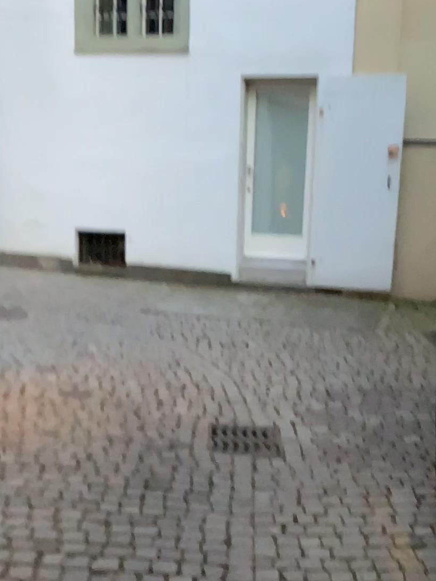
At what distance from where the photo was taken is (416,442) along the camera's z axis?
4.25 meters

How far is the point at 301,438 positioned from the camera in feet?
14.0

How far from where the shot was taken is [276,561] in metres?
2.93

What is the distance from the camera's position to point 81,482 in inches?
140

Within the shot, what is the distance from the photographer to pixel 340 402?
16.3ft

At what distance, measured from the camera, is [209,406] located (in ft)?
15.6

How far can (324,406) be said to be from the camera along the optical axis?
487 centimetres

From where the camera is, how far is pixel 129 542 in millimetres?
3017

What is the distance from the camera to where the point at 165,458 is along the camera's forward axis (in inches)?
154
